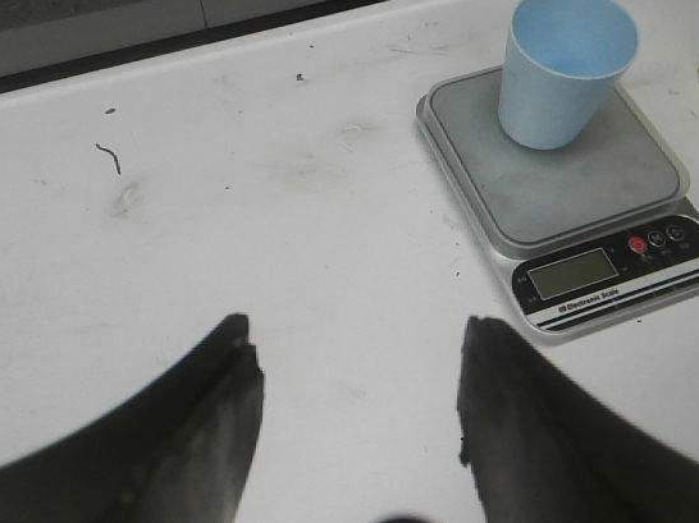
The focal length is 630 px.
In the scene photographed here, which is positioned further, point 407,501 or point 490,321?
point 407,501

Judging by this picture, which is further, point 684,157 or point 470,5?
point 470,5

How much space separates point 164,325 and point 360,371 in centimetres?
12.6

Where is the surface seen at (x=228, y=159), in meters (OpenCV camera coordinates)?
(-0.089, -0.075, 0.460)

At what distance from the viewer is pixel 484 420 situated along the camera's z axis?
10.9cm

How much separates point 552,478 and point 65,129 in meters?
0.472

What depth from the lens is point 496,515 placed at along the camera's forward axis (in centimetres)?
10.4

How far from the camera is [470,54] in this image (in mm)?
512

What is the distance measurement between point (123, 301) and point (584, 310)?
0.946ft

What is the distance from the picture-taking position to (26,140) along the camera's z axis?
46.6cm

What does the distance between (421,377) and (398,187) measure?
0.139 metres

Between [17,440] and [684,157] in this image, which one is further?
[684,157]

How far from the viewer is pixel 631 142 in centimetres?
42.3

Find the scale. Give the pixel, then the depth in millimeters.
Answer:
(585, 188), 406 millimeters

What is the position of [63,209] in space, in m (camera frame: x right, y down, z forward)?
(-0.197, -0.037, 0.439)

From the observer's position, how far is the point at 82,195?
445 mm

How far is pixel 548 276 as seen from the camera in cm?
39.2

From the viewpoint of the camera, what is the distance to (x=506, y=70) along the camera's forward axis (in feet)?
1.244
